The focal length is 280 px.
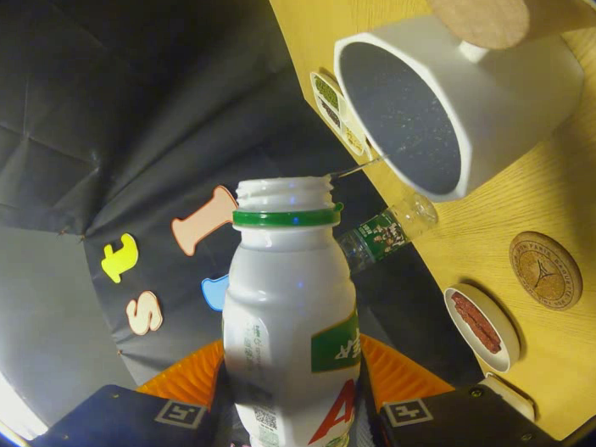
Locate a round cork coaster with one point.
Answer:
(546, 271)

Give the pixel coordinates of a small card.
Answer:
(336, 114)

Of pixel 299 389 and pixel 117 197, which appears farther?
pixel 117 197

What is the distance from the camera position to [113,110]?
680 mm

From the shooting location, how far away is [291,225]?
0.09 metres

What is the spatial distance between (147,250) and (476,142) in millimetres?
1226

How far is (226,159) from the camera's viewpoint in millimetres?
1019

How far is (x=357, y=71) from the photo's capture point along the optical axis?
110mm

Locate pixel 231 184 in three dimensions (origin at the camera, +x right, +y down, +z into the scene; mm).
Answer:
(-247, -165, 994)

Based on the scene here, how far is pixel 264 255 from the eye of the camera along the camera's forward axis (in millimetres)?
88

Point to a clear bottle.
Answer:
[387,231]

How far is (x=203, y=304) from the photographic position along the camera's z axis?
938 millimetres

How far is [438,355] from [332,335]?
2.681 ft

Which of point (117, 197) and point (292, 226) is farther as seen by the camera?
point (117, 197)

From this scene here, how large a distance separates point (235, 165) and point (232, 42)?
518 mm

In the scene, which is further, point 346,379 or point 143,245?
point 143,245

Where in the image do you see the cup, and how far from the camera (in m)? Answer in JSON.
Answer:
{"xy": [453, 105], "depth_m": 0.059}

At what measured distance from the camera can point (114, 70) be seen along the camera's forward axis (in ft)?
1.76

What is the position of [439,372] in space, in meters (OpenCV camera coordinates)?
(0.429, 0.519, 0.646)

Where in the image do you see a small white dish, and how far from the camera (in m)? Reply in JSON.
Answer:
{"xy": [481, 327], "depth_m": 0.335}

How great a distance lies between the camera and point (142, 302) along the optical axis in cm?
103.1

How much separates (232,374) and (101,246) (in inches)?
57.33
